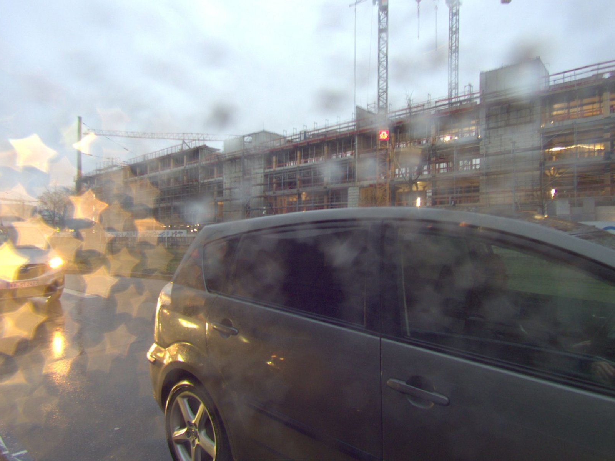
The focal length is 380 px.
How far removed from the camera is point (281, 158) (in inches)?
2702

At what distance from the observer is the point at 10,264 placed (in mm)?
7296

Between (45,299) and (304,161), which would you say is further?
(304,161)

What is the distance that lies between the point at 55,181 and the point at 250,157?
39.4 metres

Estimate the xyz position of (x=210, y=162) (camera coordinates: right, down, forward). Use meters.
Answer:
(-19.20, -13.09, 75.23)

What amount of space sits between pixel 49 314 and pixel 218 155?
2690 inches

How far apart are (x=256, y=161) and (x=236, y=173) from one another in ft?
17.8

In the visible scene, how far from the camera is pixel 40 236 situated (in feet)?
25.0

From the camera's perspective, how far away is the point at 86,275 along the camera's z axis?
1365 centimetres

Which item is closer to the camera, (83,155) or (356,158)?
(83,155)

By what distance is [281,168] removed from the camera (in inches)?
2716

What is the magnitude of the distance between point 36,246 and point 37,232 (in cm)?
29

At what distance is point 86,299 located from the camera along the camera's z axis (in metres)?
8.32

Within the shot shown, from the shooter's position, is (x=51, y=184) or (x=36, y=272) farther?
(x=51, y=184)

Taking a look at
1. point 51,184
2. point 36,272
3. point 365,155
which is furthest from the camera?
point 365,155

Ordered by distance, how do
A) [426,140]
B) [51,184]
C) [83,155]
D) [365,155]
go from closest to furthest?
[426,140] → [83,155] → [51,184] → [365,155]

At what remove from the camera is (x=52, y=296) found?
7.60 m

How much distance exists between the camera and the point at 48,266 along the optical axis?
7785mm

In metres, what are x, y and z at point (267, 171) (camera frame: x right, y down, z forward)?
(-6.87, -9.70, 64.99)

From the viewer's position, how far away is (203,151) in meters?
78.1

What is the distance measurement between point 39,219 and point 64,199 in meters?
26.4

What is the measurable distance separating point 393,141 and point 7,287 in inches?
378

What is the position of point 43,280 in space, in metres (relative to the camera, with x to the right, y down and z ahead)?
(-5.37, 0.98, 7.59)
